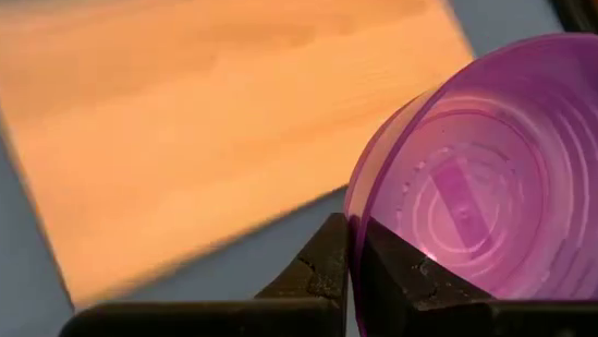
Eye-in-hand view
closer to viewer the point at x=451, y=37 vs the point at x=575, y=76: point at x=575, y=76
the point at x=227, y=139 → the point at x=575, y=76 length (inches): 9.1
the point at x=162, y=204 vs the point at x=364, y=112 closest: point at x=162, y=204
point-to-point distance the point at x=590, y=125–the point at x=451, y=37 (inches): 11.4
